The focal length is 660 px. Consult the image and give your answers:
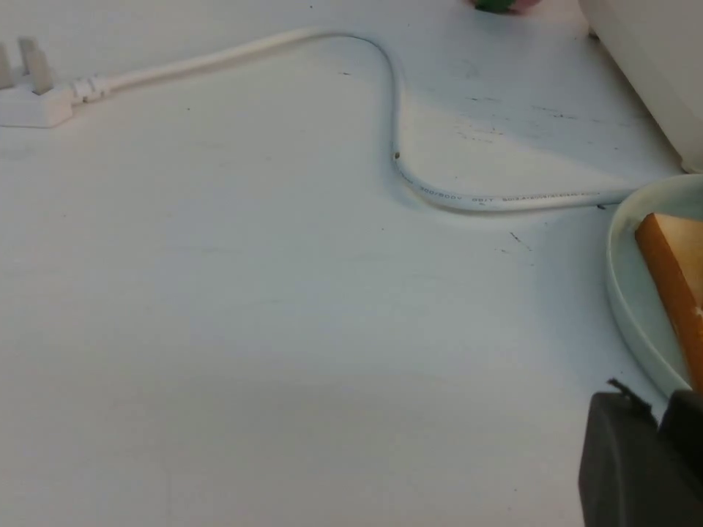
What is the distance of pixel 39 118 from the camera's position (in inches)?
11.63

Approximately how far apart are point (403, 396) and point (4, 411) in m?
0.125

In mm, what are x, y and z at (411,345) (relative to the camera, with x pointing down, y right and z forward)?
(32, 23, 252)

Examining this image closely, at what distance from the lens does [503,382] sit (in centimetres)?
24.8

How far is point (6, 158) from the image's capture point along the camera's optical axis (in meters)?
0.277

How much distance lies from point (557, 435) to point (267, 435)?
104 mm

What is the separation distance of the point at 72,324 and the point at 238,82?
0.175 meters

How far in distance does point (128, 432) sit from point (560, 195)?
22.7cm

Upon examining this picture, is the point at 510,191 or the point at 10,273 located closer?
the point at 10,273

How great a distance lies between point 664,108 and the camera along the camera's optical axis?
379mm

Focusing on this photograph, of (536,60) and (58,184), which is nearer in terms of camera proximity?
(58,184)

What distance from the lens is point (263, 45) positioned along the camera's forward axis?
38.4cm

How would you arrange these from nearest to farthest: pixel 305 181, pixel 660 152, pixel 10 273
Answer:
pixel 10 273, pixel 305 181, pixel 660 152

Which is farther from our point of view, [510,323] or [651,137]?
[651,137]

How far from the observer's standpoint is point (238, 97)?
345 mm

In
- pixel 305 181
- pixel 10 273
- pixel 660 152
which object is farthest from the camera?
pixel 660 152

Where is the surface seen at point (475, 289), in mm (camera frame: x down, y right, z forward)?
(11, 53, 281)

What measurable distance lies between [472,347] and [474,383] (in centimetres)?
1.7

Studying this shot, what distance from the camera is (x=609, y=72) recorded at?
46.5 cm

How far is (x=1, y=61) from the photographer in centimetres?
30.4

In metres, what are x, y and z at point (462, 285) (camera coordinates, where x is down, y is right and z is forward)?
(0.010, 0.048, 0.281)

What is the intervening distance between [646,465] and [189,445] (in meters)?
0.149

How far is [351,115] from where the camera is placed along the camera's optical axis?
1.172 feet
